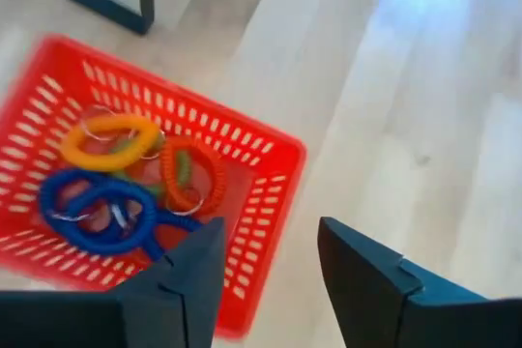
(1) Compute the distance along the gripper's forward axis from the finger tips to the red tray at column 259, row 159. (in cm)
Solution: 10.3 centimetres.
